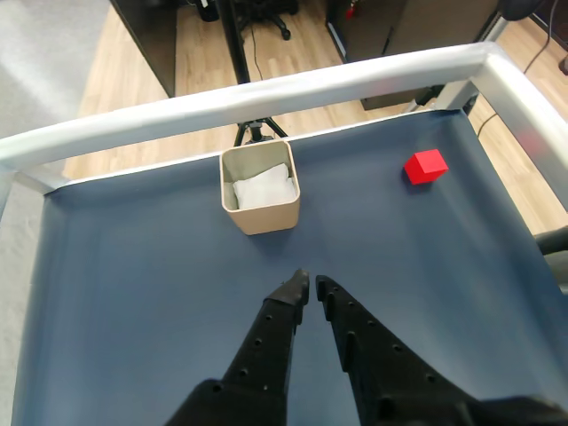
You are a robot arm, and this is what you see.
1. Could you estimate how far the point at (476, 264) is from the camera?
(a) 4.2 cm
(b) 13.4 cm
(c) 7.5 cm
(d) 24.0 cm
(d)
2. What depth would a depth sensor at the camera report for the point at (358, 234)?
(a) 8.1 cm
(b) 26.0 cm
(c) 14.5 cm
(b)
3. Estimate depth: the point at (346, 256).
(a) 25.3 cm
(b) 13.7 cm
(a)
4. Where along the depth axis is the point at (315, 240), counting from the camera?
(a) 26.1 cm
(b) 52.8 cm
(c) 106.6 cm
(a)
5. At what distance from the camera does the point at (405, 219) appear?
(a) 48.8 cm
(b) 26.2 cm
(b)
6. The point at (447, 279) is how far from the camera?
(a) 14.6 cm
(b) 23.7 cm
(b)
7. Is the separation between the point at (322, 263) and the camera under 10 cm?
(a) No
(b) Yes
(a)
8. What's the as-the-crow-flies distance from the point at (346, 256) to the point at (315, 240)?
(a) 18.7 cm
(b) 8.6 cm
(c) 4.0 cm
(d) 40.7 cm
(c)
